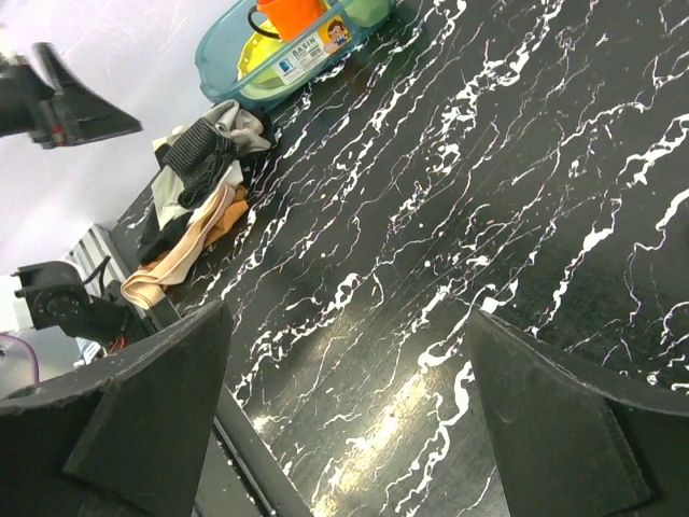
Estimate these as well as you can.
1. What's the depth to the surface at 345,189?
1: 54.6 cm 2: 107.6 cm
1: 54.6 cm
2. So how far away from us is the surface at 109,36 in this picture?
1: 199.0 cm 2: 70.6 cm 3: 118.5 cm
2: 70.6 cm
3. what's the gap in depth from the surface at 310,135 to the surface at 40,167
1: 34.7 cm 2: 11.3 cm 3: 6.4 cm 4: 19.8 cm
2: 11.3 cm
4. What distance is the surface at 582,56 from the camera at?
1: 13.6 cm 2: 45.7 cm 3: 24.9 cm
2: 45.7 cm
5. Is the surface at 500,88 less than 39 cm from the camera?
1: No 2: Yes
1: No
